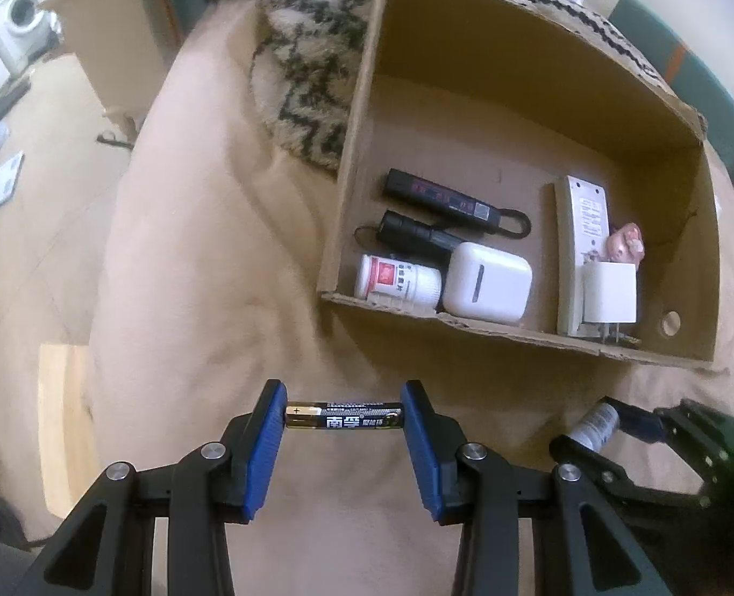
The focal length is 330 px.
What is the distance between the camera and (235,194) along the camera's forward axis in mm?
206

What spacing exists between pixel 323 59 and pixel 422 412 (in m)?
0.236

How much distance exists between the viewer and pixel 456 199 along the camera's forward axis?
203 millimetres

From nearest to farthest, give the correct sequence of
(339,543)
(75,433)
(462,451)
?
(462,451), (339,543), (75,433)

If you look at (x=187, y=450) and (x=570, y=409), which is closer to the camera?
(x=187, y=450)

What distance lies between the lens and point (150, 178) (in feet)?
0.672

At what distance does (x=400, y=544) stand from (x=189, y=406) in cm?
14.9

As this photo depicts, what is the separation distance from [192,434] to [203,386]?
30mm

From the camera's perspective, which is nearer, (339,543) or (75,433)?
(339,543)

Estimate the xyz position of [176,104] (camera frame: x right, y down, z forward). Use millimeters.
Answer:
(-174, -183, 233)

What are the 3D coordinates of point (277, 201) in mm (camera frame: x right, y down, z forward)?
(-59, -65, 209)

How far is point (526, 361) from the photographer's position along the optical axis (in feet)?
0.673

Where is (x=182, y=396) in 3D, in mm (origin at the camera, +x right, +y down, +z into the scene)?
(-106, 57, 163)

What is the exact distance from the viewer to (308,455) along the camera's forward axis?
16.6cm

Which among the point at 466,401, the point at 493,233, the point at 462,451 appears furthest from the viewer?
the point at 493,233

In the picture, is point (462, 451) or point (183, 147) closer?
point (462, 451)

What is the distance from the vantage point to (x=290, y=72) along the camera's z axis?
209 millimetres

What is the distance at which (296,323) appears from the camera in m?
0.187

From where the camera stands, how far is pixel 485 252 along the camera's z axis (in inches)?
6.97

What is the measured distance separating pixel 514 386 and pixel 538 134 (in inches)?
7.95

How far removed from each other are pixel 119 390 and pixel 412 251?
0.662 ft

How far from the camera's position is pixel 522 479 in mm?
69

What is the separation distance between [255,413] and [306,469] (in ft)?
0.298
